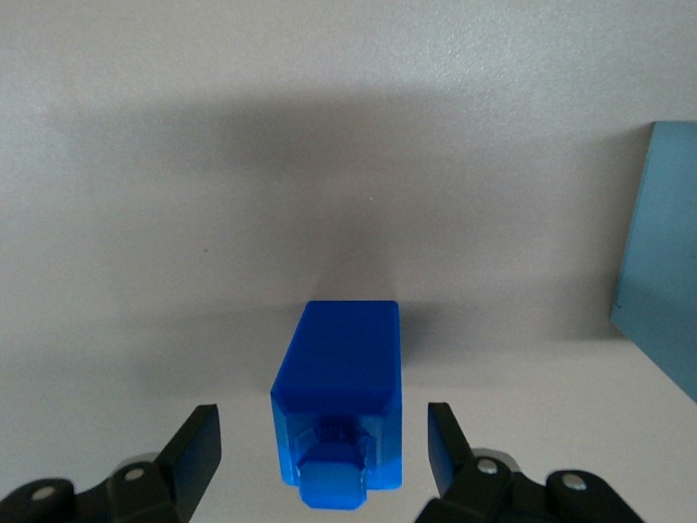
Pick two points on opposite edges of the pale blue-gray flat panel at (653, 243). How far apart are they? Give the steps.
True span ~ 9.5 cm
Opposite edges: (653, 124), (653, 361)
Apparent span = 361 - 124 = 237 px
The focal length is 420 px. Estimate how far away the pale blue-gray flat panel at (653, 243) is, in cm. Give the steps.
Distance from the camera = focal length * true span / apparent span = 420 * 9.5 / 237 = 16.8 cm
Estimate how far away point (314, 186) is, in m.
0.19
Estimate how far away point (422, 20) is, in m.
0.16
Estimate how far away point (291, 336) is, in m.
0.22
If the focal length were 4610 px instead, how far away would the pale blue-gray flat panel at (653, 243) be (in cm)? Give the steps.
Distance from the camera = focal length * true span / apparent span = 4610 * 9.5 / 237 = 184.8 cm
